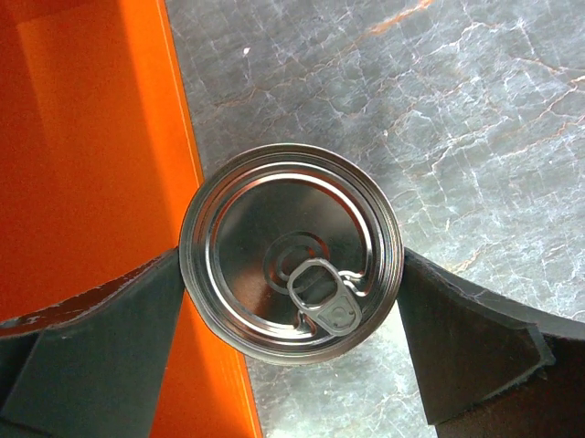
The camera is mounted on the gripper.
viewer distance to the silver-topped can located at (x=273, y=227) = 13.8 cm
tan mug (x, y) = can't see any tan mug
the counter located at (x=484, y=164) observed depth = 22.4 cm
